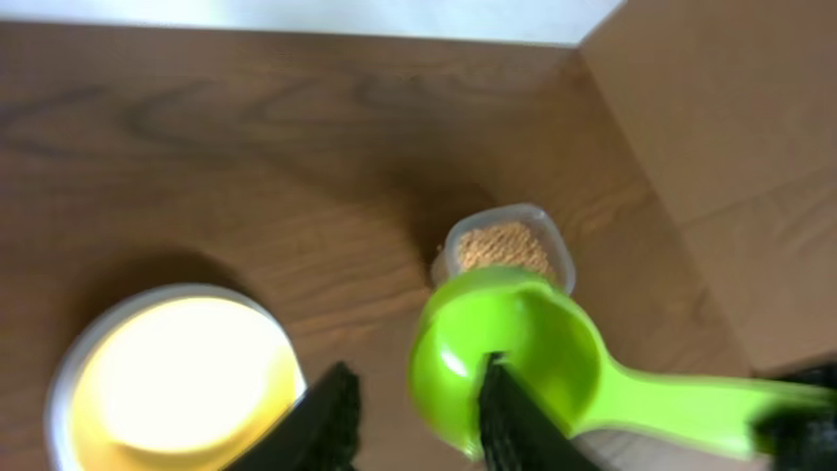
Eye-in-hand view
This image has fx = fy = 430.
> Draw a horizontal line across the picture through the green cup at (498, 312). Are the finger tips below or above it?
Below.
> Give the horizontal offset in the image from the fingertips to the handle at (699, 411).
6.6 centimeters to the right.
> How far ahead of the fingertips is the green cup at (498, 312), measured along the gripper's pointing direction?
1.6 centimeters.
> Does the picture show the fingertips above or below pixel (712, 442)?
Above.
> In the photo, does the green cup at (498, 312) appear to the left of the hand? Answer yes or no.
No.
